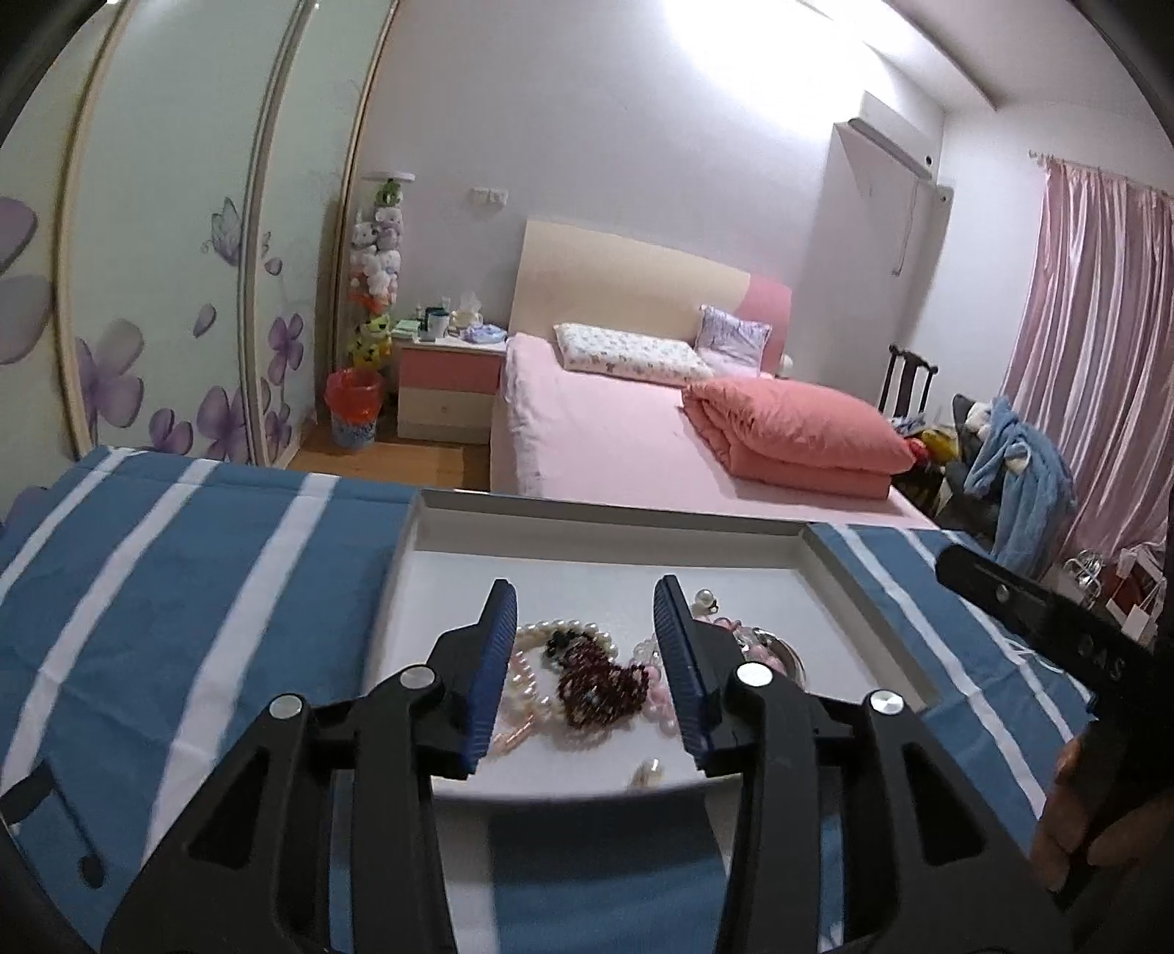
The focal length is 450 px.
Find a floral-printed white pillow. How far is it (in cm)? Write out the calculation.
Pixel: (633, 356)
Opposite edges: (559, 344), (710, 368)
Size in the image = √((710 − 559)² + (368 − 344)²) = 153 px
Real size ≈ 65.5 cm
Distance from the camera = focal length × real size ÷ size in the image = 450 × 65.5 ÷ 153 = 192.6 cm
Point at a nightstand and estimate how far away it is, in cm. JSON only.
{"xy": [450, 379], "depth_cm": 181.3}
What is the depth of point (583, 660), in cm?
21.6
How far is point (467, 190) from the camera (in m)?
1.721
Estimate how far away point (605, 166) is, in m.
1.774
